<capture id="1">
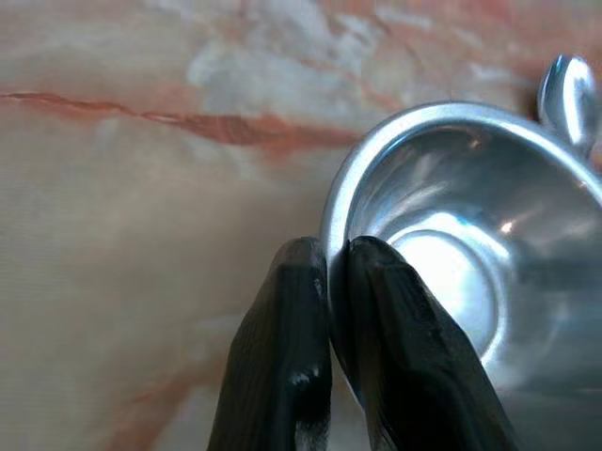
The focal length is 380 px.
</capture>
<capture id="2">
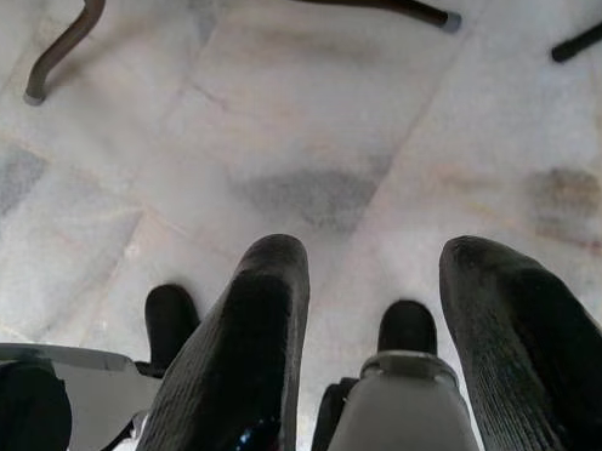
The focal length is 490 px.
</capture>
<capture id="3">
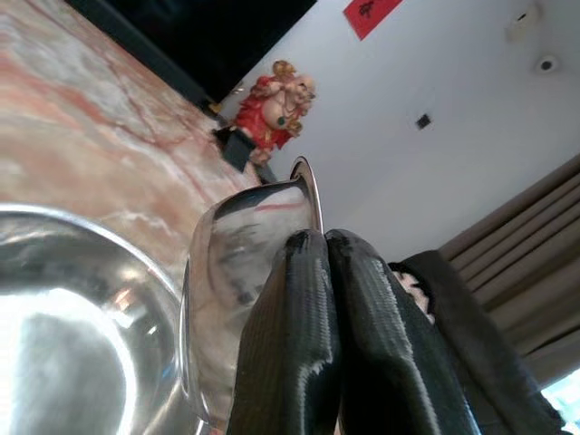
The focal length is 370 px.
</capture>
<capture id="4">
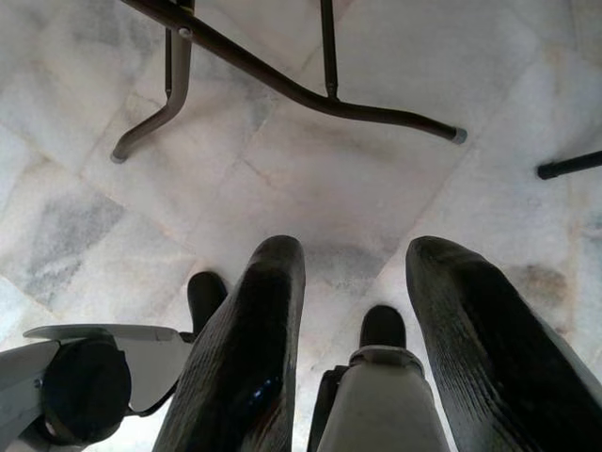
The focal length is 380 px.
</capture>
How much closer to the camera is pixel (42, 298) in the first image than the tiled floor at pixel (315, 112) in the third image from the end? 55.7 cm
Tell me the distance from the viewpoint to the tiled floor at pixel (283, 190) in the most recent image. 68.1 cm
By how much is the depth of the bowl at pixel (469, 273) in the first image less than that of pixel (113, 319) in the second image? 54.4 cm
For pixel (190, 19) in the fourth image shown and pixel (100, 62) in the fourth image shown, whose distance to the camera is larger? pixel (100, 62) in the fourth image shown
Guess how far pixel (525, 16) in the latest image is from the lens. 65.6 cm
